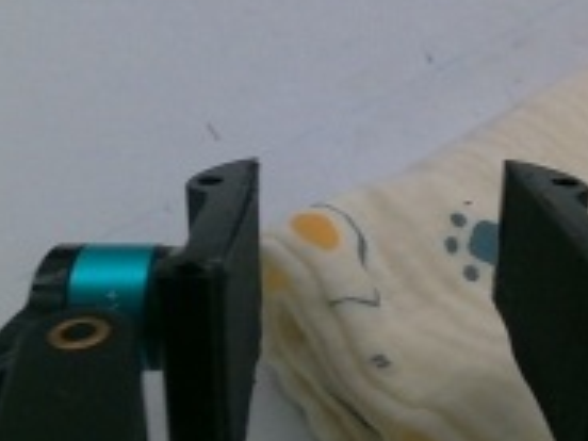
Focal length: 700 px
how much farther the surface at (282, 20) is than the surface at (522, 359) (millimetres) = 97
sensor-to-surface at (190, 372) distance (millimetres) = 75
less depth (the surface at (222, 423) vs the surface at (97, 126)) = surface at (222, 423)
